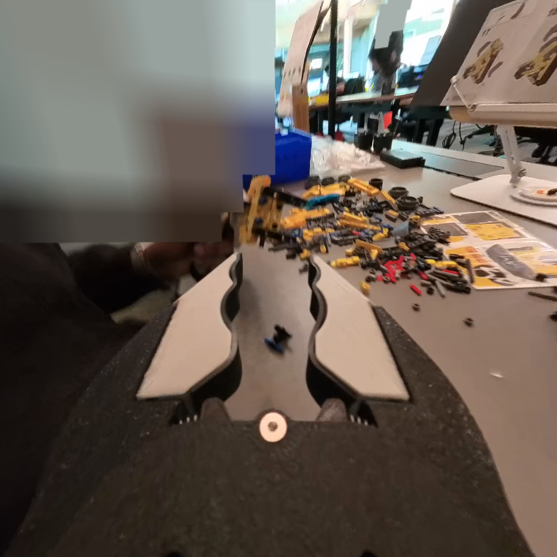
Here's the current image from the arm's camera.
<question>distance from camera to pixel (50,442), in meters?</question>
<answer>It's roughly 0.145 meters from the lens.</answer>
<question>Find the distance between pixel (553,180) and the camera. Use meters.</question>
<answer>0.450 meters from the camera.</answer>
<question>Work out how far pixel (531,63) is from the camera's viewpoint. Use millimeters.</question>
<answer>It's roughly 314 millimeters from the lens.</answer>
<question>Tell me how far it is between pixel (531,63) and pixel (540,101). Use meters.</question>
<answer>About 0.060 meters, straight-line.</answer>
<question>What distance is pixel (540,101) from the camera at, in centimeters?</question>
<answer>Its depth is about 30.3 centimeters.</answer>
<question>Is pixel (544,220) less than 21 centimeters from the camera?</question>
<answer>Nope</answer>
